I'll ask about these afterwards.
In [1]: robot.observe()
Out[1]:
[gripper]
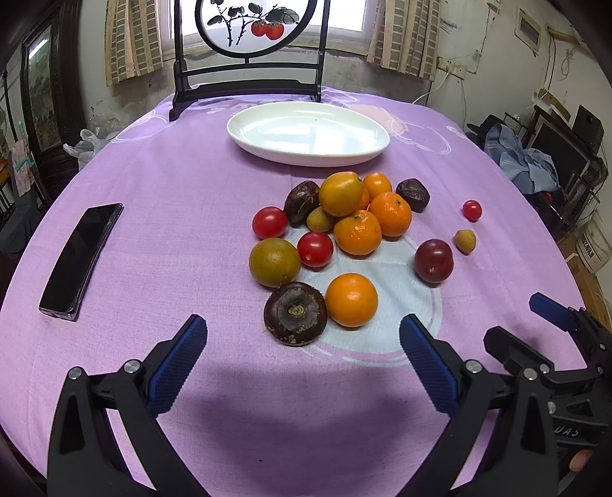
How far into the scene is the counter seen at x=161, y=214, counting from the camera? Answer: ~227 millimetres
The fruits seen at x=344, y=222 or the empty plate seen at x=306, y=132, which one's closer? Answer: The fruits
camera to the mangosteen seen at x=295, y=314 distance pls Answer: ~150 millimetres
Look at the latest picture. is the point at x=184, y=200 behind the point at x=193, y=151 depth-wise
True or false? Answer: False
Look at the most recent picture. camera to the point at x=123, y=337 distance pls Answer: ~141 millimetres
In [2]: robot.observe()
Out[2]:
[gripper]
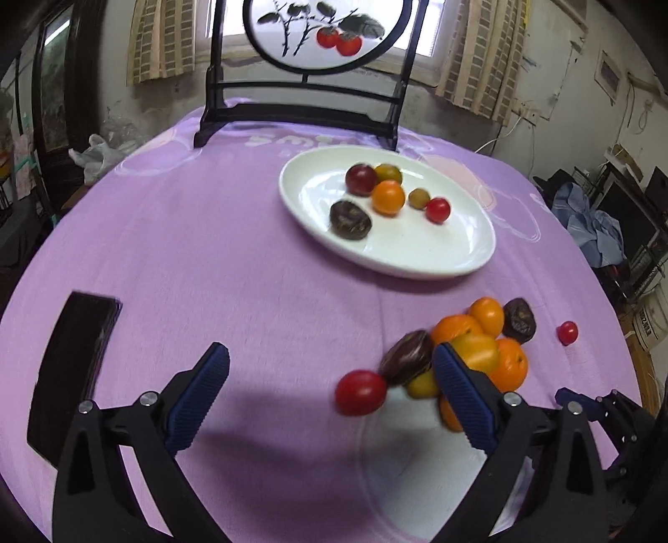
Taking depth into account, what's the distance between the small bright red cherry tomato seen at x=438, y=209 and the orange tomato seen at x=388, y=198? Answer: ~65 millimetres
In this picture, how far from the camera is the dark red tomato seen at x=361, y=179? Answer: ~281 millimetres
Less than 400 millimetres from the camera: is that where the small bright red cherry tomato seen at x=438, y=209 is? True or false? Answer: True
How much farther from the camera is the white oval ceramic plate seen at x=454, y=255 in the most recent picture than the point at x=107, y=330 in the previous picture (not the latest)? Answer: 114 millimetres
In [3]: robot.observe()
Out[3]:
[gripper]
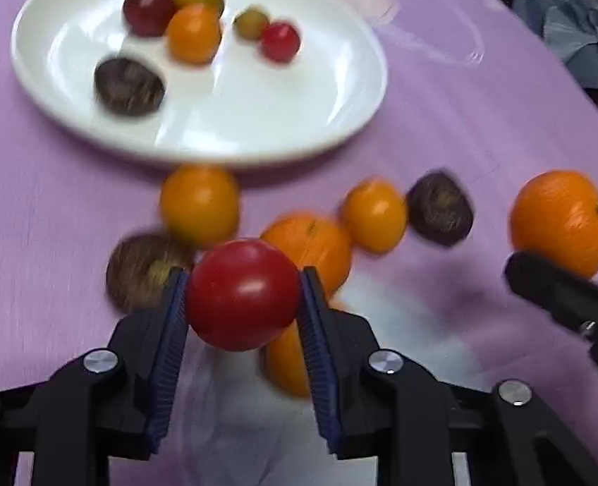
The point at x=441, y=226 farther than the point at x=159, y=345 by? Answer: ~155 millimetres
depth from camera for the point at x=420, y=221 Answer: ~248 millimetres
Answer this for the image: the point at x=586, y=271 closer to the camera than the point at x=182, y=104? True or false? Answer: True
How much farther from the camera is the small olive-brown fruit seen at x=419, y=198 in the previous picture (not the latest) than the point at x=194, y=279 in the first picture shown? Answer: 108 millimetres
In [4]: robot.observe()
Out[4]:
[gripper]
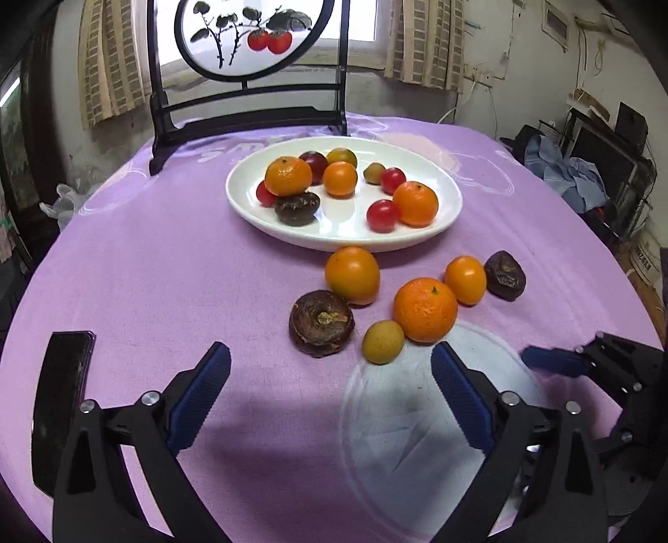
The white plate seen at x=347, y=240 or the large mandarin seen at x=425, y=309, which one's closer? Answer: The large mandarin
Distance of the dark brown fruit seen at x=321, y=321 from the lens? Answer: ~154 millimetres
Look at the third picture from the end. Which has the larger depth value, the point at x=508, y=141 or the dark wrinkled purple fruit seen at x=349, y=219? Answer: The point at x=508, y=141
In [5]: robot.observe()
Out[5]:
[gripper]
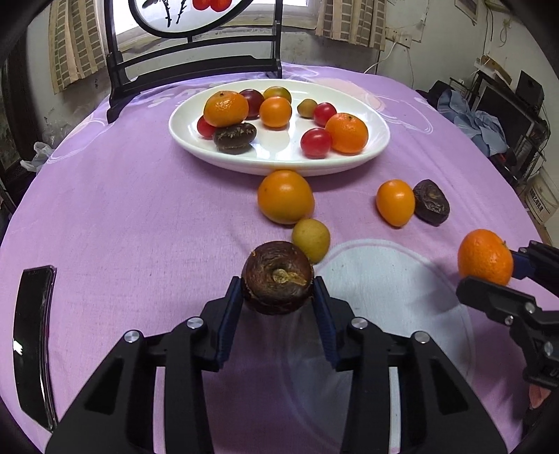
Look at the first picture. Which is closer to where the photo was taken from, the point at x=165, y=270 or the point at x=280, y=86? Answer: The point at x=165, y=270
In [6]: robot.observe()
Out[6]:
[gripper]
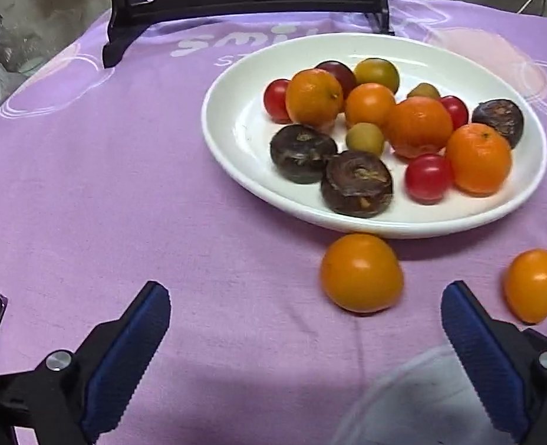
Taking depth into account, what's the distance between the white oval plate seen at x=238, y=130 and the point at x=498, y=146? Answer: ~181 millimetres
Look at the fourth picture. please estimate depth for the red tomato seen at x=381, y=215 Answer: ~216 millimetres
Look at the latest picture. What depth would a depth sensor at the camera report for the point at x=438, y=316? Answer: ~168 millimetres
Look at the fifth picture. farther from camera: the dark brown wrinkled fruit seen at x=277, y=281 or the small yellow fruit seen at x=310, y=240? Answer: The small yellow fruit
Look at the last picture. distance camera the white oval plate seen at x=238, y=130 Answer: ~262 millimetres
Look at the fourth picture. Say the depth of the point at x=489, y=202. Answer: ~299 millimetres
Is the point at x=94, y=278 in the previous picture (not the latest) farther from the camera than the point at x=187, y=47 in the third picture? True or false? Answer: False
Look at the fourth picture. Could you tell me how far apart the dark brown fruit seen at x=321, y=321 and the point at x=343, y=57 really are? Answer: ~437 millimetres
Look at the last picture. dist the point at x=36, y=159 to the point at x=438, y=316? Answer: ~330 millimetres
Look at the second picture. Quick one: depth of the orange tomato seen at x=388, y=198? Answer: ~262 millimetres
